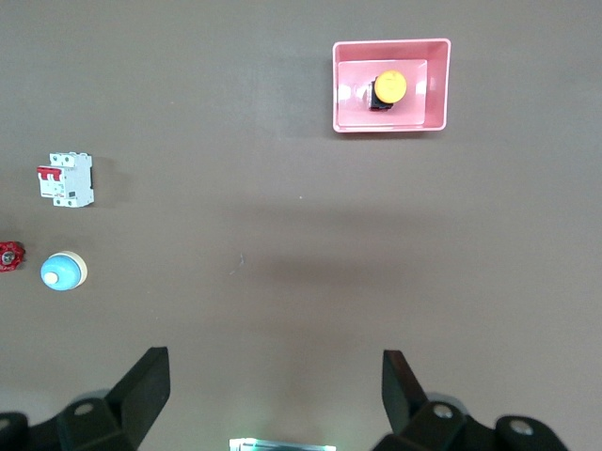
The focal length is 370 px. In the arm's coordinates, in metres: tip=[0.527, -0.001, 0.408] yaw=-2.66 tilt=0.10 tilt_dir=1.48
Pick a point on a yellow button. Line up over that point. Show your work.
Yellow button: at (389, 85)
Spot straight below the gripper: (308, 211)
Offset right in the image ≈ 0.104 m
Offset up in the image ≈ 0.171 m
Image right, in the arm's axes = (cos(yaw), sin(yaw)) = (cos(-2.66), sin(-2.66)) = (-0.886, -0.463)
Image up, in the arm's axes = (-sin(yaw), cos(yaw)) = (0.463, -0.886)
Move = offset right × image right + offset up × image up = 0.104 × (-0.886, -0.463) + 0.171 × (0.463, -0.886) = (-0.013, -0.200) m
Goal = tip + move = (0.527, -0.001) + (-0.013, -0.200) = (0.514, -0.201) m
Length of the move = √((-0.013)² + (-0.200)²) = 0.200 m
Lined up before moving (within 0.02 m)? 0.200 ≥ 0.02, so no
